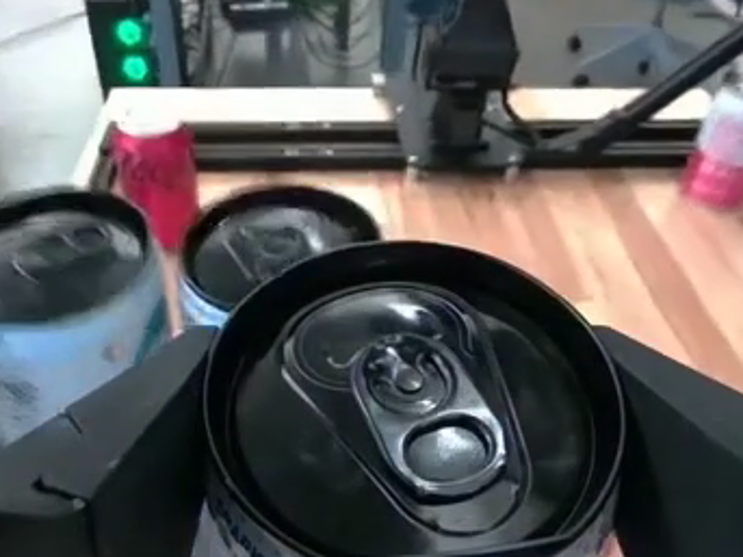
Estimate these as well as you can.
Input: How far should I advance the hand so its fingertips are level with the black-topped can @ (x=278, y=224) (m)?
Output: 0.088 meters
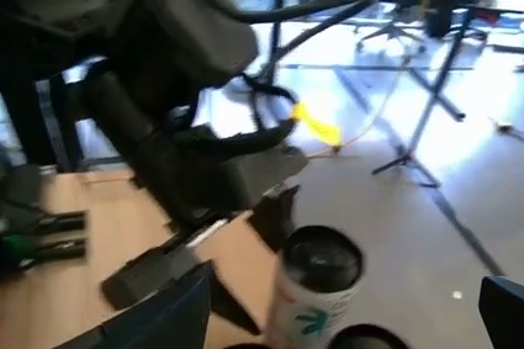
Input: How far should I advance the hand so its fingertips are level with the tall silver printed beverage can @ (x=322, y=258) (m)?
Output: 0.128 meters
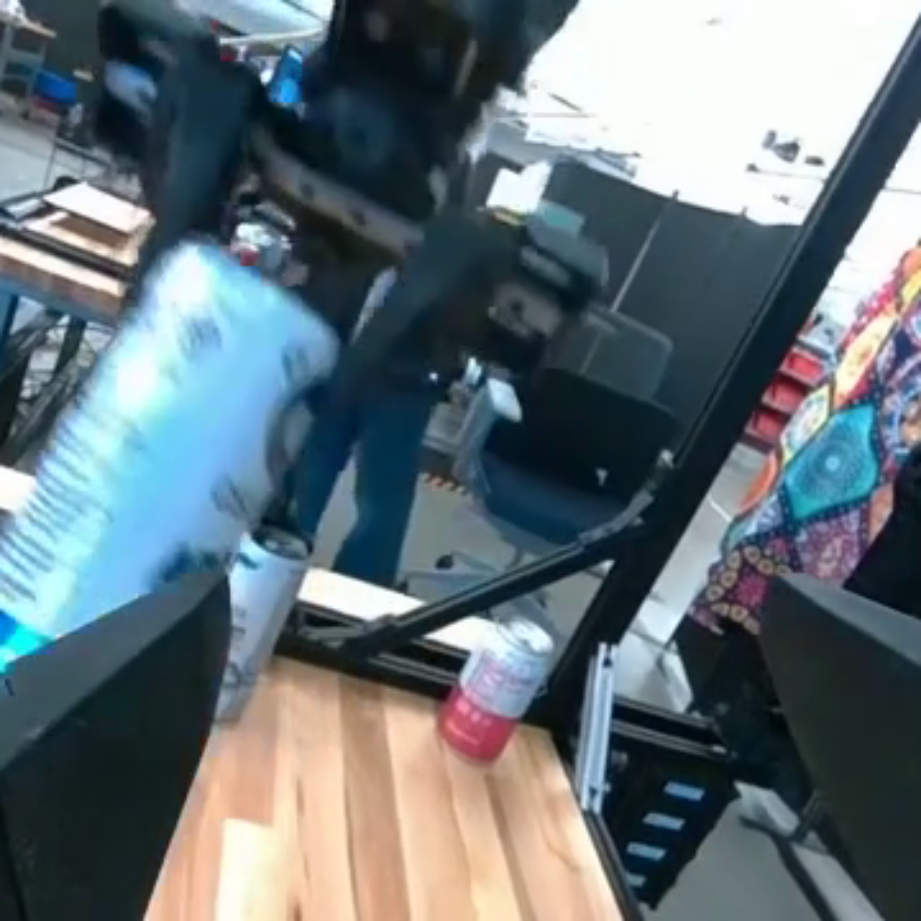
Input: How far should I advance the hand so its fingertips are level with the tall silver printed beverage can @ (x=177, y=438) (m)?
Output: 0.102 meters
